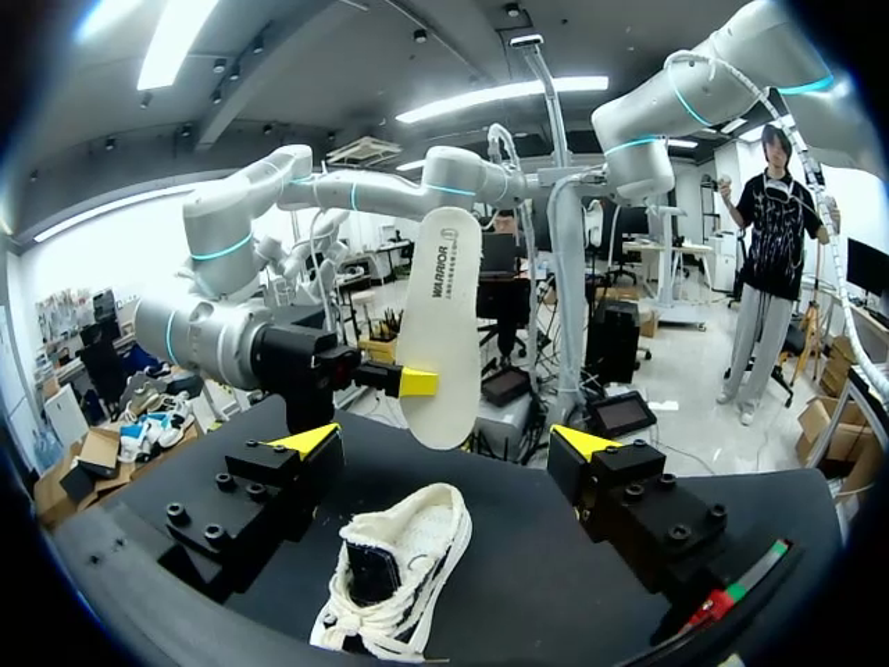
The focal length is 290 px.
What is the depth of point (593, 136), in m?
3.97
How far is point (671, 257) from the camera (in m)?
2.75
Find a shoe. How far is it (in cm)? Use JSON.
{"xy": [384, 562], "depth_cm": 16.0}
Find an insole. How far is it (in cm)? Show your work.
Location: (439, 336)
Edges: (402, 327), (475, 328)
Apparent size = sqrt((475 - 402)^2 + (328 - 327)^2) = 73 px
Physical size ≈ 7.2 cm
Distance = focal length * physical size / apparent size = 290 * 7.2 / 73 = 28.6 cm
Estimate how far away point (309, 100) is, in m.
2.96
